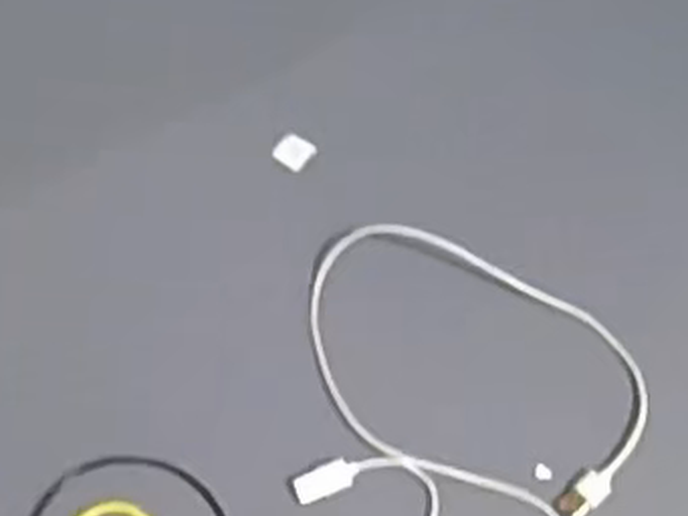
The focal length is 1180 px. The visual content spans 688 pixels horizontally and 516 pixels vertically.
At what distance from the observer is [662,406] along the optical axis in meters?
0.585

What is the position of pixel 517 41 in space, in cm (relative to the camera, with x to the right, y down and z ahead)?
(10.8, -13.5, 72.6)

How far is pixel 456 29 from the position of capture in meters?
0.720

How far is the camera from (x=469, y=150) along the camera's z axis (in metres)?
0.710

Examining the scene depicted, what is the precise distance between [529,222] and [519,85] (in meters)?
0.092

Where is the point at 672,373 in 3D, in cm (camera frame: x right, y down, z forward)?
(16.8, 5.9, 59.4)

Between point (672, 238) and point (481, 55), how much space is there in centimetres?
16.3

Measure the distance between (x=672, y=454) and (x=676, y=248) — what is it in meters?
0.143

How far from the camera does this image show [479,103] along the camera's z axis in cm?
71.9

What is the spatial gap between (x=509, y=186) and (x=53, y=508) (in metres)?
0.313

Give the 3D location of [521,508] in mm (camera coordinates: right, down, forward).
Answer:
(85, 120, 564)

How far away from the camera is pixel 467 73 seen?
72.0 cm

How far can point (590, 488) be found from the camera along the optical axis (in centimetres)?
56.5

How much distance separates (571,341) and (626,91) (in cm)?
19.0

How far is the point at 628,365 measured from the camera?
0.600 meters

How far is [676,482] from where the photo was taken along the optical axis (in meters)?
0.561

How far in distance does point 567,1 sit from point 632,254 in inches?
6.85

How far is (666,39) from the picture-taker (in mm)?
726
